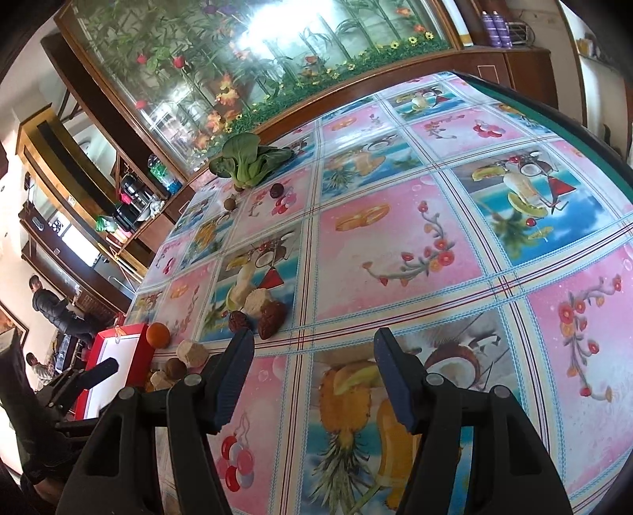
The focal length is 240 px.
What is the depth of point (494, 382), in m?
0.089
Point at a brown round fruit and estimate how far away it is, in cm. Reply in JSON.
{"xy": [157, 335], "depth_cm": 24.9}
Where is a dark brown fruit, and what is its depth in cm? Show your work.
Position in the image: (273, 313)
Edge pixels: (263, 339), (279, 301)
Apparent span = √((279 − 263)² + (339 − 301)²) = 41 px
Physical span ≈ 3.3 cm
Distance from the camera = focal length × physical span ÷ apparent span = 240 × 3.3 ÷ 41 = 19.3 cm
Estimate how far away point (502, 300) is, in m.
0.111
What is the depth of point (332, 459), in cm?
10.5
